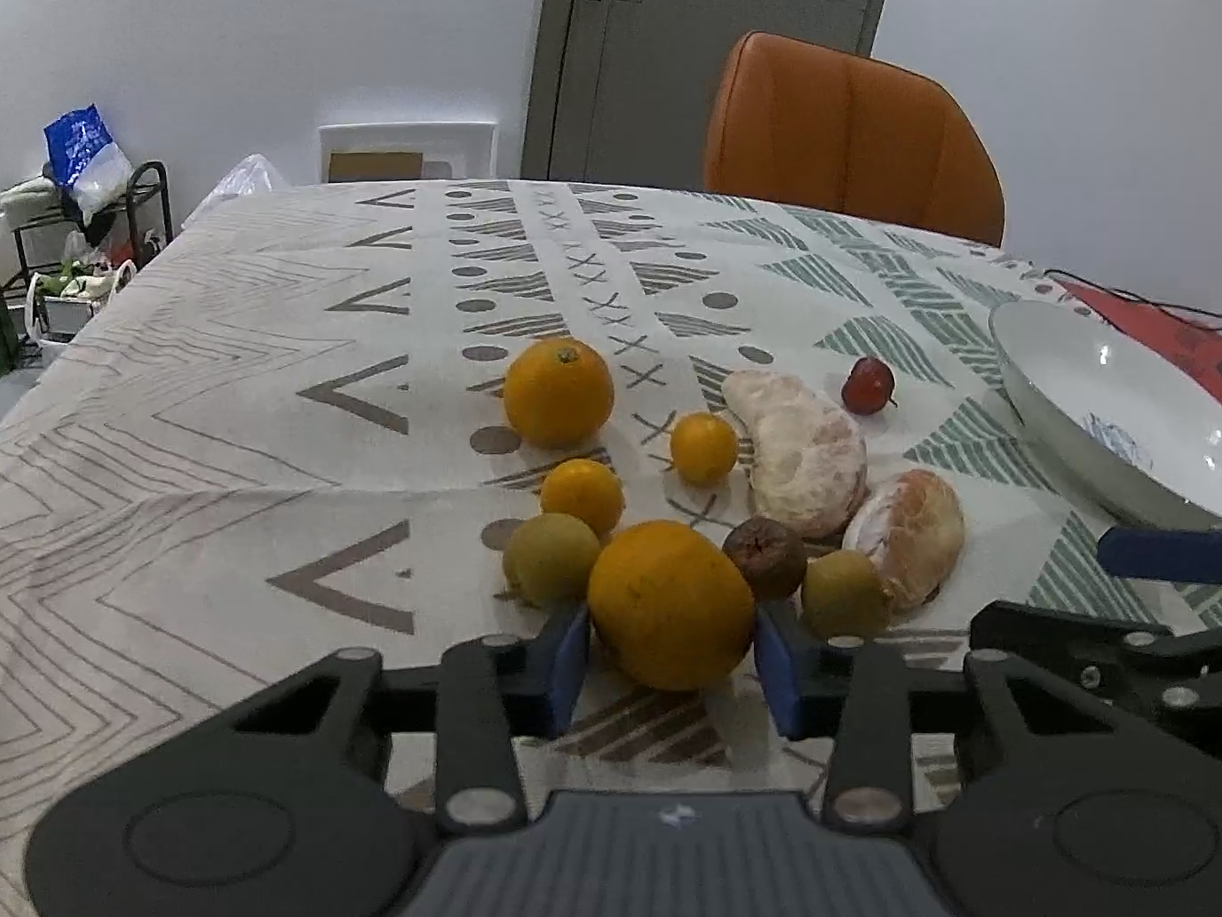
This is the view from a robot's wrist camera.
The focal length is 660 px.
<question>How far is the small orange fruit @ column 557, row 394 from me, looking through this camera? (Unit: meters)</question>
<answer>approximately 0.216 m</answer>
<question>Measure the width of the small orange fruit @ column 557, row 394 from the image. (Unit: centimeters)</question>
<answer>approximately 3.8 cm</answer>
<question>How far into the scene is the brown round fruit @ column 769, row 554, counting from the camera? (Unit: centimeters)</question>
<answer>approximately 18.1 cm</answer>
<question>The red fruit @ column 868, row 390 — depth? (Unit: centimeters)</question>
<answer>approximately 27.8 cm</answer>
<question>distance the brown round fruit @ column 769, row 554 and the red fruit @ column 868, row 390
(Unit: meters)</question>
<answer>approximately 0.125 m</answer>
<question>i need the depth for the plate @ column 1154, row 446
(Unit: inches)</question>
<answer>approximately 12.6 in</answer>
